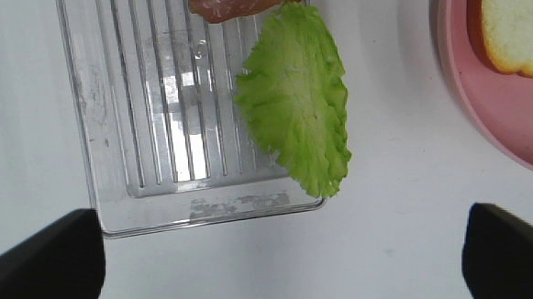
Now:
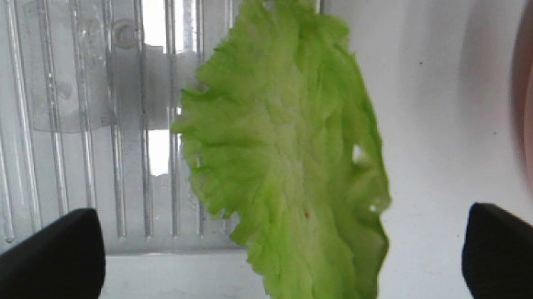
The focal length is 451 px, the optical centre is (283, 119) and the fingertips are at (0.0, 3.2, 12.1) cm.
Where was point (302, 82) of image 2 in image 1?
[302, 49]
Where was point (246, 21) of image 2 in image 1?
[268, 29]
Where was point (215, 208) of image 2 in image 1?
[264, 146]
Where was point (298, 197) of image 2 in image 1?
[310, 112]
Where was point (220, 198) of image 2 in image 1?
[266, 139]
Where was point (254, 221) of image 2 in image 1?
[289, 149]
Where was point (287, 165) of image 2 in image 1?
[302, 102]
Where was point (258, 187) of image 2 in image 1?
[288, 125]
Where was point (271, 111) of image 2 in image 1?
[288, 74]
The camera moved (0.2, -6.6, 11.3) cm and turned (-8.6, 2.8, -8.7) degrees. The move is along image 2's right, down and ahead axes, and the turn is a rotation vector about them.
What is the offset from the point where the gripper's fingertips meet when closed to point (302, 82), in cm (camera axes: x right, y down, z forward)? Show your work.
In image 1: (302, 49)
Lens distortion: small
Without the rotation = (302, 49) rotated by (8.6, -2.8, 8.7) degrees = (296, -20)
Disparity in y = -20 - 82 = -102 px
Pixels from centre = -20 - 119 = -139 px
Depth = (focal length * move down - pixels from centre * move ahead) / disparity = (451 * (-6.6) - (-139) * 11.3) / (-102) = (-2976.6 - (-1570.7)) / (-102) = -1405.9 / (-102) = 13.8 cm
Right of the camera = (x - centre x) * depth / focal length = (302 - 283) * 13.8 / 451 = 0.6 cm
Down from the camera = (y - centre y) * depth / focal length = (82 - 119) * 13.8 / 451 = -1.1 cm
Offset = (right, down, depth) - fingertips = (0.6, -1.1, 13.8) - (0.0, 3.2, 12.1) = (0.6, -4.3, 1.7) cm
Between the fingers? no
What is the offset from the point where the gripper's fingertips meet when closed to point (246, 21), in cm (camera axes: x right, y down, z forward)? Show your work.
In image 1: (268, 29)
Lens distortion: small
Without the rotation = (268, 29) rotated by (8.6, -2.8, 8.7) degrees = (265, -47)
Disparity in y = -47 - 21 = -68 px
Pixels from centre = -47 - 119 = -166 px
Depth = (focal length * move down - pixels from centre * move ahead) / disparity = (451 * (-6.6) - (-166) * 11.3) / (-68) = (-2976.6 - (-1875.8)) / (-68) = -1100.8 / (-68) = 16.2 cm
Right of the camera = (x - centre x) * depth / focal length = (246 - 283) * 16.2 / 451 = -1.3 cm
Down from the camera = (y - centre y) * depth / focal length = (21 - 119) * 16.2 / 451 = -3.5 cm
Offset = (right, down, depth) - fingertips = (-1.3, -3.5, 16.2) - (0.0, 3.2, 12.1) = (-1.3, -6.7, 4.1) cm
Between the fingers? no
